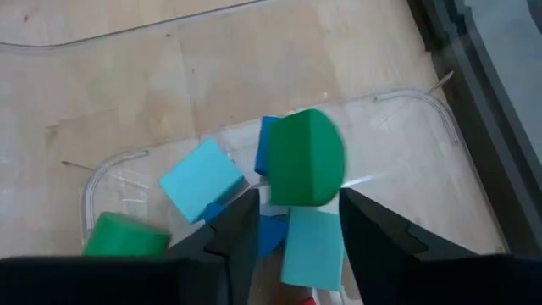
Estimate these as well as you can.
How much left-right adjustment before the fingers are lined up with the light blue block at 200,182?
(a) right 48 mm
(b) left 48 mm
b
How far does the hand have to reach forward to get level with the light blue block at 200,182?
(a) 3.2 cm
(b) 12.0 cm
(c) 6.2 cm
a
